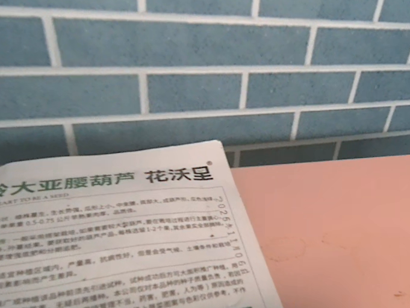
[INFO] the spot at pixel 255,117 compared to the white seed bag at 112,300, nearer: the white seed bag at 112,300
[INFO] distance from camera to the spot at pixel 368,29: 38.4 cm
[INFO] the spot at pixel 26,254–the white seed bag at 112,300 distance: 3.9 cm
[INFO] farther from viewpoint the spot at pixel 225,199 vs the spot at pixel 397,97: the spot at pixel 397,97
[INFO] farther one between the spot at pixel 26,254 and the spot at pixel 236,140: the spot at pixel 236,140
